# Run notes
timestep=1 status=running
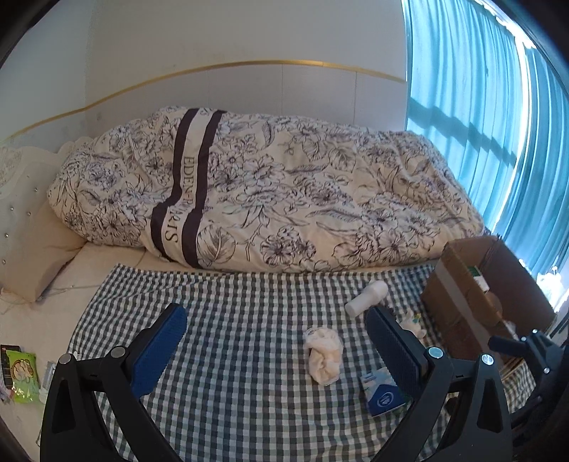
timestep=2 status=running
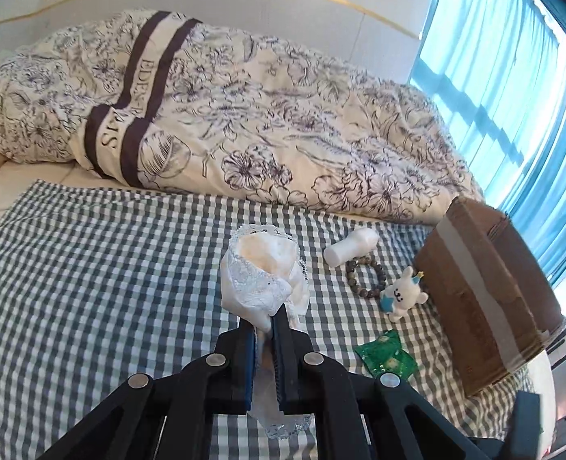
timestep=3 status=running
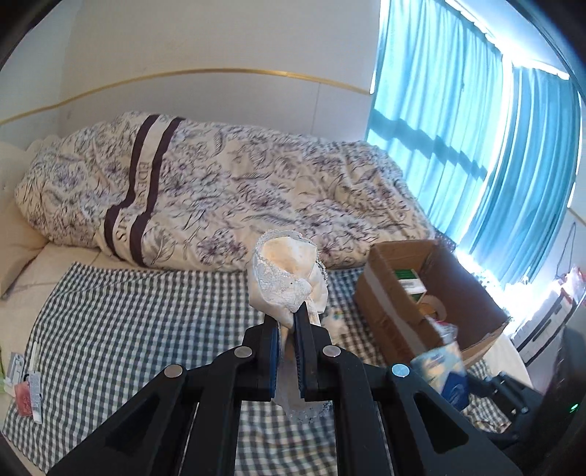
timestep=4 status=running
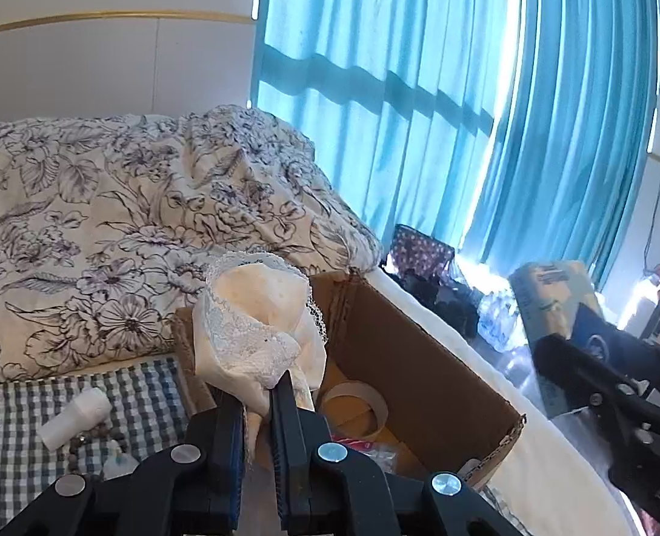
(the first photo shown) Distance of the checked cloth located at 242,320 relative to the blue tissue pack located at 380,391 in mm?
274 millimetres.
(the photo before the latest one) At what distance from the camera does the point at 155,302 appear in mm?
422 millimetres.
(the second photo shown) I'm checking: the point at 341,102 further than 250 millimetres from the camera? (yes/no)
Yes.
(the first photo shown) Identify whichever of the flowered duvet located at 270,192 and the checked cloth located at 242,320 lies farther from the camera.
The flowered duvet.
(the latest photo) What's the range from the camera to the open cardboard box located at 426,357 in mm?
374 millimetres.
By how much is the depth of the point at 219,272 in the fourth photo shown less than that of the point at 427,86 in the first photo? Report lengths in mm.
752 millimetres.
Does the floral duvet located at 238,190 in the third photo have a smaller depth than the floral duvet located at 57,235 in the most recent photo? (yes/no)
No.
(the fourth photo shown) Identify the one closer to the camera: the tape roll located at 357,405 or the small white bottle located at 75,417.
The small white bottle.
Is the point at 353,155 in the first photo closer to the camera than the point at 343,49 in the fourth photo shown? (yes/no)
Yes.
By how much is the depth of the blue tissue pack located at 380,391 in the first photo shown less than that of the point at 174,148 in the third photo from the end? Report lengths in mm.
127 millimetres.
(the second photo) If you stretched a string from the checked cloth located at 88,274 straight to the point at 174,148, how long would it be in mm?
237 millimetres.
